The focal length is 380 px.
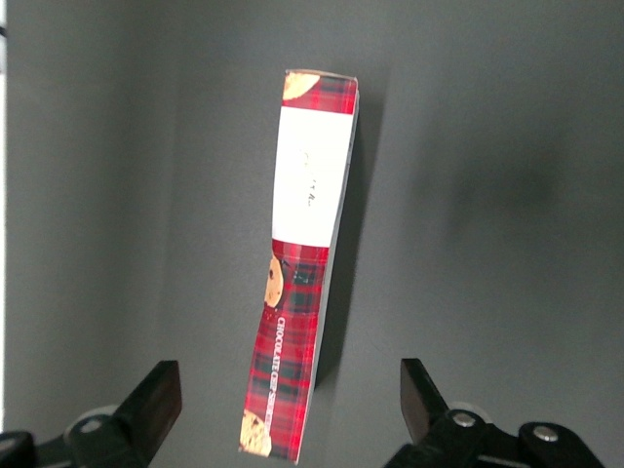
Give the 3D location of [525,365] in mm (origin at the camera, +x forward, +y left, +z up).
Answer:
(305, -170, -102)

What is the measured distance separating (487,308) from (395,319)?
2.90 inches

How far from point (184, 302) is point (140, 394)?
0.233 m

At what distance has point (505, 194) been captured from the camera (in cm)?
28.4

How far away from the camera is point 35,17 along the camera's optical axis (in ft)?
1.049

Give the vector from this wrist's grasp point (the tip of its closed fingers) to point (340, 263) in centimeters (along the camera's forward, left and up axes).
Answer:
(15.1, -3.4, 3.2)

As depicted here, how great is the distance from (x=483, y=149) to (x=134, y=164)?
28.8 cm

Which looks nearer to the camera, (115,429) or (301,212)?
(115,429)

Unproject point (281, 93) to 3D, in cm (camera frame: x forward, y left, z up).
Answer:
(29.8, 2.6, 11.5)

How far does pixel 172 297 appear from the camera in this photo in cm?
34.6

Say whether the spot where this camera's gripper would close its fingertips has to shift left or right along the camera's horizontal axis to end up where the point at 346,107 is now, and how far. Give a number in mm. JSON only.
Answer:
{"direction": "right", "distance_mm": 30}

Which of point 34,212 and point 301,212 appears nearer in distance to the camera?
point 301,212

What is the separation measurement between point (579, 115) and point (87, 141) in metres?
0.395

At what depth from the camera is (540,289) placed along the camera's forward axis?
29.2 centimetres

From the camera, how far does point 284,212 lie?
22.5 centimetres

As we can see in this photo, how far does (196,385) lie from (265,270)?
137 millimetres

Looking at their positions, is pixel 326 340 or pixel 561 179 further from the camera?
pixel 326 340

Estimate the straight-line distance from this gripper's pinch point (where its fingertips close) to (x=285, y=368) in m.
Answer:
0.082

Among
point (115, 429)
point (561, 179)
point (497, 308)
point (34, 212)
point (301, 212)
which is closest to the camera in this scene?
point (115, 429)

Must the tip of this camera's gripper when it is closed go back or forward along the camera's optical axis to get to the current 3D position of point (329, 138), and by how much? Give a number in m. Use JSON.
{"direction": "forward", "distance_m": 0.051}

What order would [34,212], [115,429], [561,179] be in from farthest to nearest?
[34,212], [561,179], [115,429]

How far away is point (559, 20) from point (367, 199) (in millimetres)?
178

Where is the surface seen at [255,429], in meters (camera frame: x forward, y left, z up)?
(0.250, 0.039, -0.126)

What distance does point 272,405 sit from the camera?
9.64 inches

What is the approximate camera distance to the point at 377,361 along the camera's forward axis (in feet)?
1.066

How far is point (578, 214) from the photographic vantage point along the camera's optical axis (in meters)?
0.278

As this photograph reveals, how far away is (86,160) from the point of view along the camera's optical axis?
335 mm
